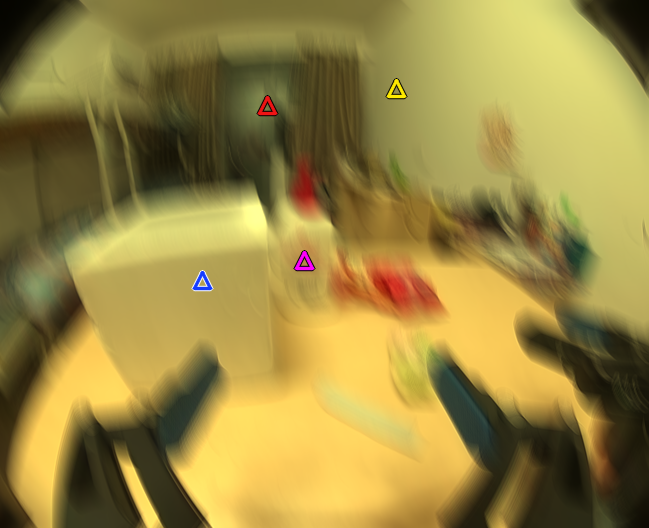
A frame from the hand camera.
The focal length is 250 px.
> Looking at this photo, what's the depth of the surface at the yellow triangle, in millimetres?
2030 millimeters
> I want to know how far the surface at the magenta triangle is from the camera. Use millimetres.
308 millimeters
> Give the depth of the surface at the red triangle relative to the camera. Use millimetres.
2872 millimeters
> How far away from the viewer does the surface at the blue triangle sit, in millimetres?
157 millimeters
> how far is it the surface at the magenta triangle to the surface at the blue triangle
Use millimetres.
164 millimeters
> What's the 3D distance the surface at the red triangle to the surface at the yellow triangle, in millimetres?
1877 millimeters
